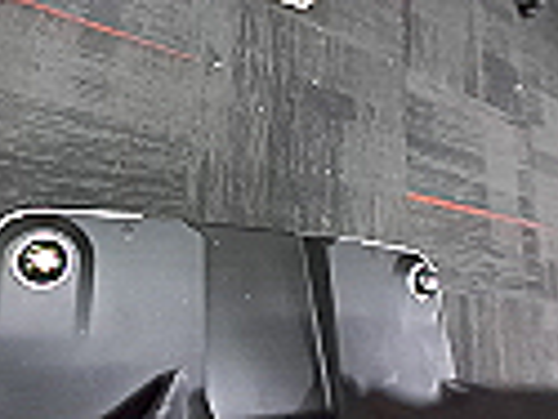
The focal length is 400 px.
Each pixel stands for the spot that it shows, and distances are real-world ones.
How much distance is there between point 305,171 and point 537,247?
38.10 inches

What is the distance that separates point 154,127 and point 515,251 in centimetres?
119.5

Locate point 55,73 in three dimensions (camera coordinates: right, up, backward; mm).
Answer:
(-386, 237, -661)

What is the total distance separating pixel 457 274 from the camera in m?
1.175

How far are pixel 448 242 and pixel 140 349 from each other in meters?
0.991

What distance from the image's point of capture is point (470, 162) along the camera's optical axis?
4.279 feet

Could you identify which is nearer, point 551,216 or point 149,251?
point 149,251

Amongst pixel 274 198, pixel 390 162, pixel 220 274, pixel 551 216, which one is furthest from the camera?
pixel 551 216

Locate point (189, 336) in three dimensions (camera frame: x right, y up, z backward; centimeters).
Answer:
(-10.0, -14.3, -43.7)

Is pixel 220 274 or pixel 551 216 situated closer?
pixel 220 274

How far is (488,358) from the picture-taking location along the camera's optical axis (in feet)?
3.885

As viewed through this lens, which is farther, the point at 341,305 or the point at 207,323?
the point at 341,305

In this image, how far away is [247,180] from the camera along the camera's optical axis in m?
0.848

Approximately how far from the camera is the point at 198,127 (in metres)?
0.803

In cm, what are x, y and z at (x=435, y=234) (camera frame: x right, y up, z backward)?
(42.6, -6.9, -115.2)

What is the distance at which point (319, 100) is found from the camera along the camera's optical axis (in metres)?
1.002

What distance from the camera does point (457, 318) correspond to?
1141 millimetres

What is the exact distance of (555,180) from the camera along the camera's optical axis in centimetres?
158.3

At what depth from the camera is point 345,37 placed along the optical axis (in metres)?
1.093

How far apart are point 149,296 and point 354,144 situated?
2.465ft

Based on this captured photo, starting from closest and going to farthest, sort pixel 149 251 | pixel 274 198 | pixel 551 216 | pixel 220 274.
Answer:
pixel 149 251
pixel 220 274
pixel 274 198
pixel 551 216

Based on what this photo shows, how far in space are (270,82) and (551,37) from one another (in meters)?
1.463

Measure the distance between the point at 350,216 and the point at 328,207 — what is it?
7.1 cm
